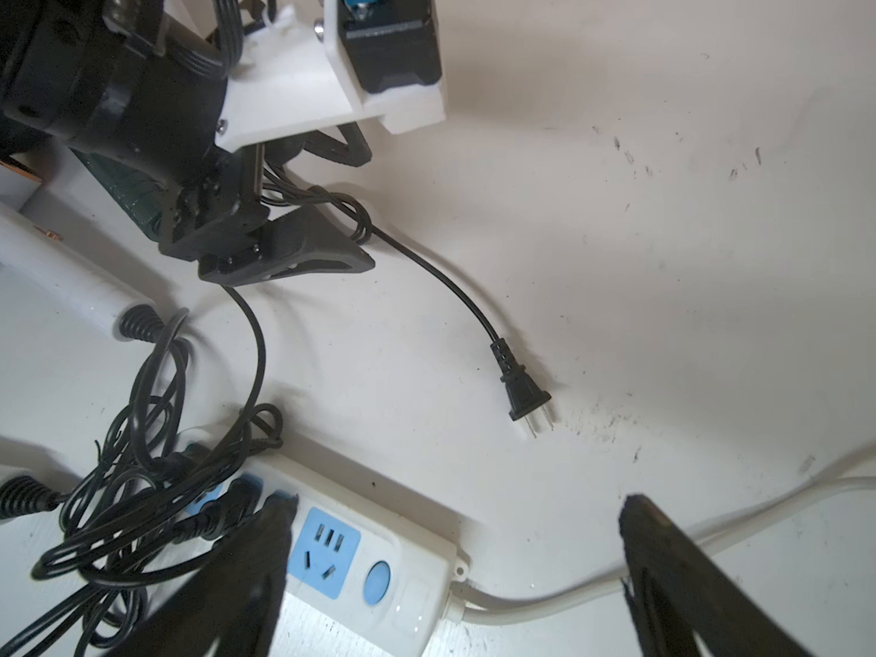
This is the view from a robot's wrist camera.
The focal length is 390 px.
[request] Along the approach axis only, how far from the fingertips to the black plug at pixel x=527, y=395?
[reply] 13.4 centimetres
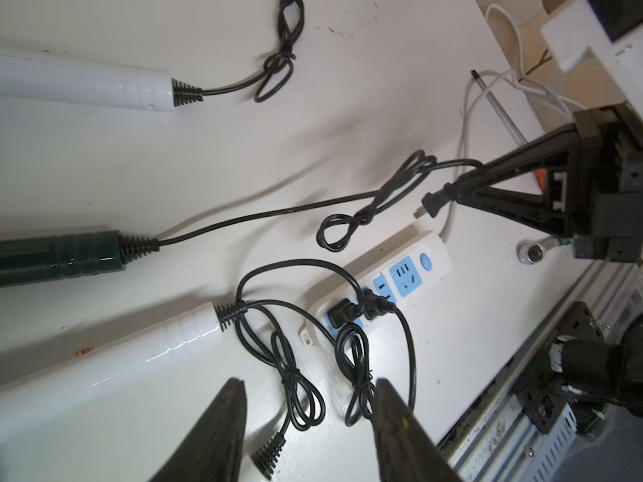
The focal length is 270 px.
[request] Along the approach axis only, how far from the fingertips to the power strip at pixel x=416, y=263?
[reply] 20.3 centimetres
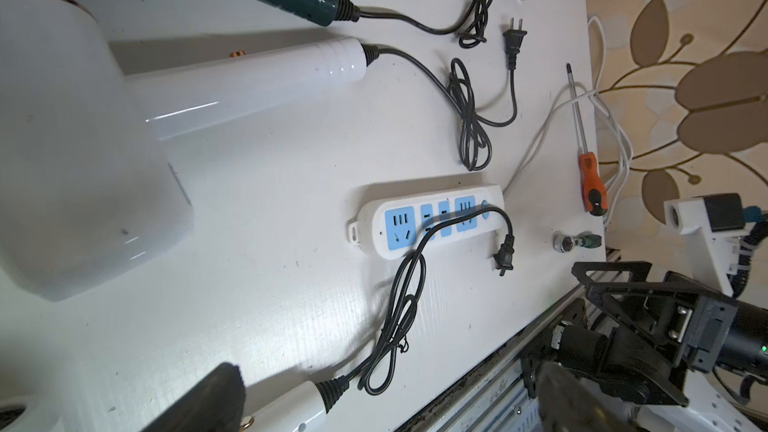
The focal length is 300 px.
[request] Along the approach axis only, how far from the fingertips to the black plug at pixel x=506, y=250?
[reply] 25.2 centimetres
